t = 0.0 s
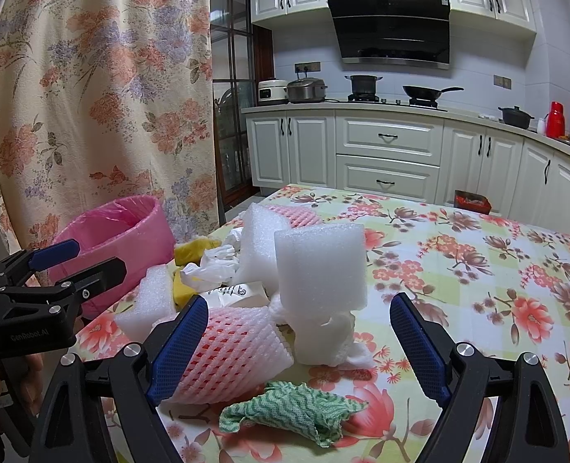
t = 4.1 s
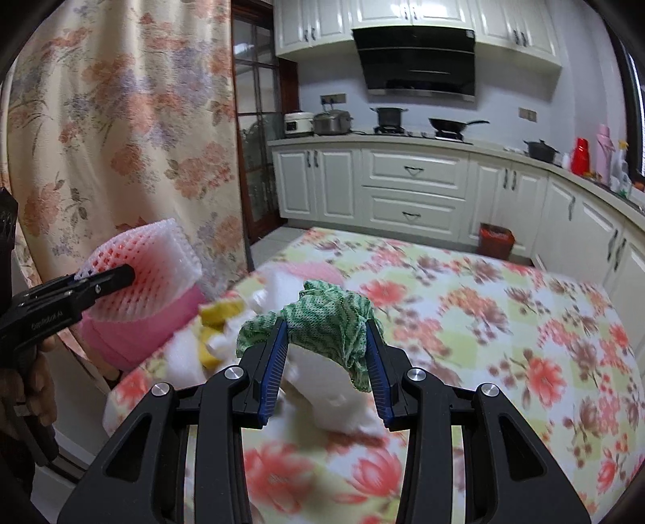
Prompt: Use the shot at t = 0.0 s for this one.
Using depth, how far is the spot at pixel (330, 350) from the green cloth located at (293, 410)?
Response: Around 61 mm.

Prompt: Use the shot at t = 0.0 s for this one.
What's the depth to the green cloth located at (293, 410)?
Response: Around 147 mm.

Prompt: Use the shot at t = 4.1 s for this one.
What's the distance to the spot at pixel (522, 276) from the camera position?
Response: Around 389 mm.

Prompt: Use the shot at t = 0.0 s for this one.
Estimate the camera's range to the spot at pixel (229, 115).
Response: Around 2054 mm.

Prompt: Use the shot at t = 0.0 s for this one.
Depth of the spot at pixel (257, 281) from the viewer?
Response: Around 250 mm.

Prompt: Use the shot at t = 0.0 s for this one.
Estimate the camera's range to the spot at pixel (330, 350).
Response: Around 191 mm.

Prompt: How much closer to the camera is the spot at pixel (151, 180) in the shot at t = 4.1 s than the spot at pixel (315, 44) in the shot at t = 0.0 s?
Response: 1415 mm.

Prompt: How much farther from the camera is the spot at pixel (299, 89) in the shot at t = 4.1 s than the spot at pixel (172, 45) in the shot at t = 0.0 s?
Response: 1500 mm.

